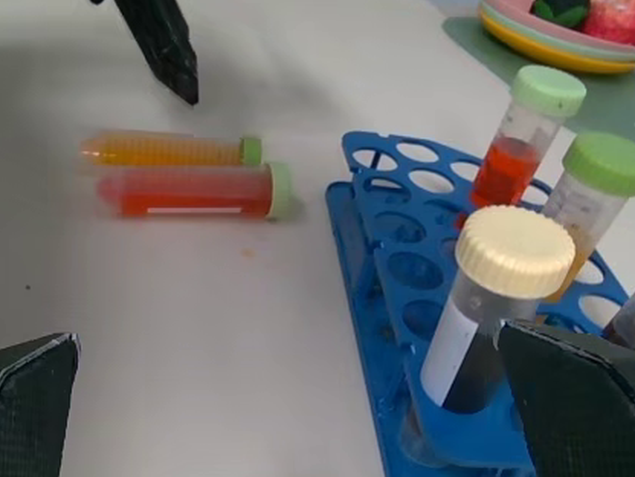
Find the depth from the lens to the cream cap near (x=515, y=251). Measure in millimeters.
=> 181mm or so.
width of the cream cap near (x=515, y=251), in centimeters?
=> Probably around 3cm.
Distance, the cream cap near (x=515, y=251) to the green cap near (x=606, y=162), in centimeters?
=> I'd say 10cm.
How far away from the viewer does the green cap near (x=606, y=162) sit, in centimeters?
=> About 24cm from the camera.
